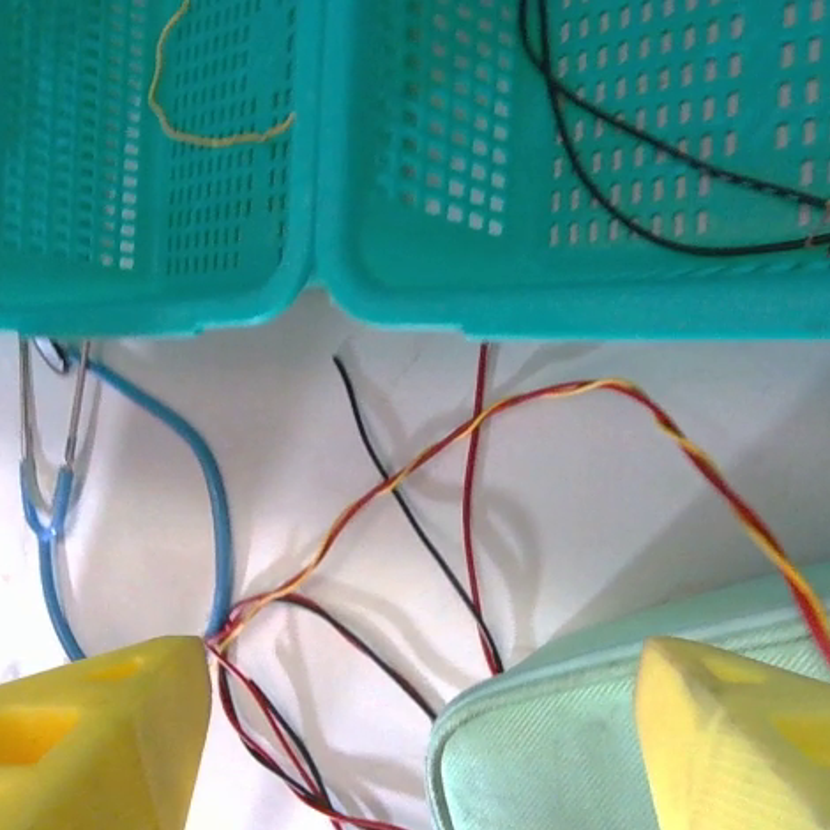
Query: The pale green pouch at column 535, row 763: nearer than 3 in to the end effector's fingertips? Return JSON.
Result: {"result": false}
